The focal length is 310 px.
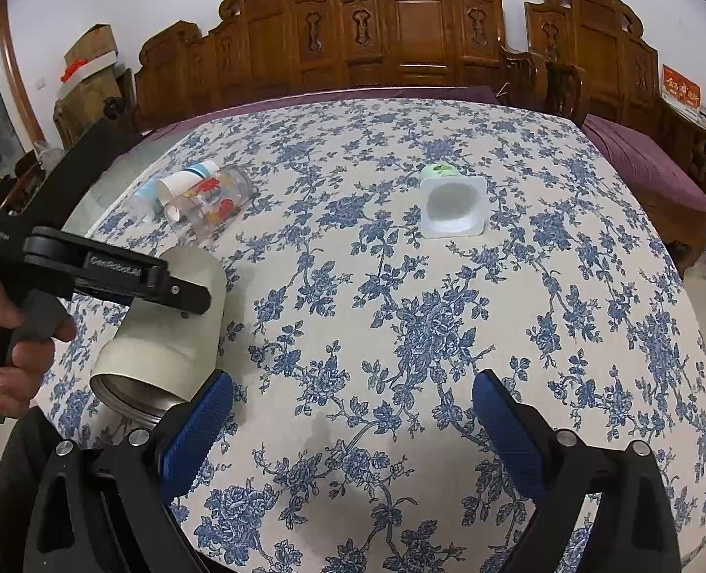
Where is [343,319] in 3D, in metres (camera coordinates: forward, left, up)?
(0.240, 0.008, -0.026)

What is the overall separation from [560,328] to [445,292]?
0.105 metres

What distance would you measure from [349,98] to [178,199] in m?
0.951

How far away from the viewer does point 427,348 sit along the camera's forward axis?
0.700 feet

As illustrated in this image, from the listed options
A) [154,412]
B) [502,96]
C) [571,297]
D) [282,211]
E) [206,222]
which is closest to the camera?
[154,412]

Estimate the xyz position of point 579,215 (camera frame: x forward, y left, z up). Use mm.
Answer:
(285, -272, 86)

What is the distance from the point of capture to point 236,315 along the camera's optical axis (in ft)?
0.842

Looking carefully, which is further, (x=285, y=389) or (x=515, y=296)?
(x=515, y=296)

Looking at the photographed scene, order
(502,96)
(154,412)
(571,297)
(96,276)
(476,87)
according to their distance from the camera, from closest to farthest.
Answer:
(96,276), (154,412), (571,297), (502,96), (476,87)

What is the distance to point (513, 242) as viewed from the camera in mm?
269

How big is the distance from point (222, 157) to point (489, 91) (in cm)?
105.3

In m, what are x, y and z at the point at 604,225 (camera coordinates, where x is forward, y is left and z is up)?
(0.271, -0.306, 0.076)

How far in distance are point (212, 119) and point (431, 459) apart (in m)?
1.549

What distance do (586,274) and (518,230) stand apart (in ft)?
0.279

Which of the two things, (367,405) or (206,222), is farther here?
(206,222)

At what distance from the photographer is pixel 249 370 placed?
220 mm

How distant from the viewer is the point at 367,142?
0.447 metres

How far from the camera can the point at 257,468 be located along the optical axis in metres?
0.170

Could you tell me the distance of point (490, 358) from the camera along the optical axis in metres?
0.200

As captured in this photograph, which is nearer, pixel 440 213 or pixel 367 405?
pixel 367 405

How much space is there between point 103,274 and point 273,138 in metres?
0.501

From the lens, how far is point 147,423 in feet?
0.575

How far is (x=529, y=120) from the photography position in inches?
18.96
